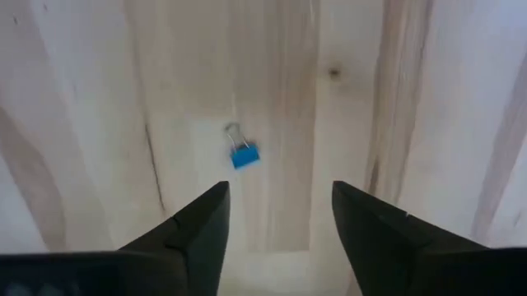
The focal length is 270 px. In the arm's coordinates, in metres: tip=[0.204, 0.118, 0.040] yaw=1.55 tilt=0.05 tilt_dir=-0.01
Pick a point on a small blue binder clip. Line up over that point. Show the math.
Small blue binder clip: pixel (243, 154)
Going straight down, the gripper lands at: (280, 141)
Offset right in the picture ≈ -0.022 m
Offset up in the picture ≈ -0.006 m
Picture right, in the arm's axes = (cos(yaw), sin(yaw)) = (cos(1.55), sin(1.55)) = (0.021, 1.000)
Picture up, in the arm's axes = (-sin(yaw), cos(yaw)) = (-1.000, 0.021)
Move = offset right * picture right + offset up * picture up = -0.022 * (0.021, 1.000) + (-0.006) * (-1.000, 0.021) = (0.006, -0.022) m
Goal = tip + move = (0.204, 0.118) + (0.006, -0.022) = (0.210, 0.096) m
Distance to move = sqrt(0.006^2 + (-0.022)^2) = 0.023 m
Lined up before the move (within 0.02 m)? 0.023 >= 0.02, so no
